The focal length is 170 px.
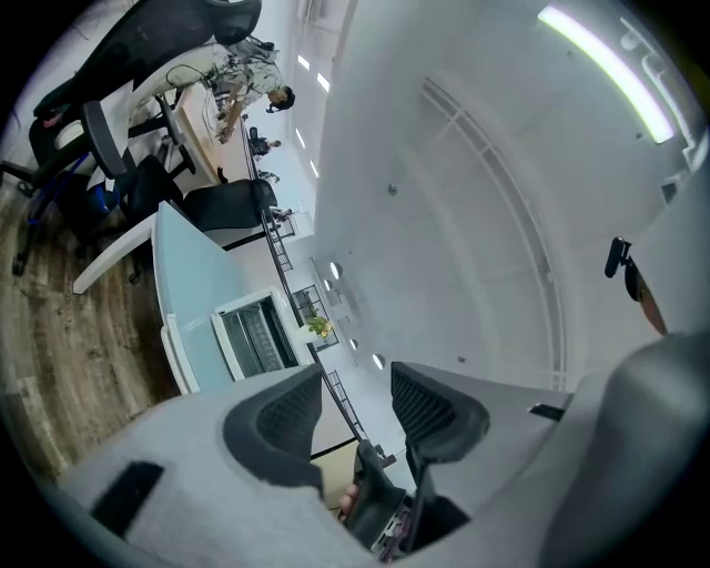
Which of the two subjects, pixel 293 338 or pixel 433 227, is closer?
pixel 293 338

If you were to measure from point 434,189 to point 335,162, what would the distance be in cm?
185.1

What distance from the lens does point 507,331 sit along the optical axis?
2.05 m

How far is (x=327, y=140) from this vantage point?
2.22 meters

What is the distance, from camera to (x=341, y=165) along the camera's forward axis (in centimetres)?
285.2

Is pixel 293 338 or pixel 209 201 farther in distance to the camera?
pixel 209 201

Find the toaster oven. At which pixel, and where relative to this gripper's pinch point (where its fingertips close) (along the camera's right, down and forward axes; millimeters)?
(256,335), offset (-480, 209, 616)

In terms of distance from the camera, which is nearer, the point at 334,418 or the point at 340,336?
the point at 334,418

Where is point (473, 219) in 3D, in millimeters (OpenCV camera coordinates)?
(1761, -929, 2093)

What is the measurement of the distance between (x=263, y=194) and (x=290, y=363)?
1.16 meters

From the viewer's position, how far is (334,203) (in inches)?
159.07

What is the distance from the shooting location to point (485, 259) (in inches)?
84.09

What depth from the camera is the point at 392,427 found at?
366.5 centimetres

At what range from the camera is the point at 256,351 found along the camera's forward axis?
2.295 feet

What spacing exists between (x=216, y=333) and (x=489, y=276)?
3057 mm

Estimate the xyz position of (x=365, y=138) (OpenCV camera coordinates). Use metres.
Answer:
(0.190, -2.406, 2.292)

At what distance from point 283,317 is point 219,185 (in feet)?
4.09

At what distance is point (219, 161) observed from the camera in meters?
1.01
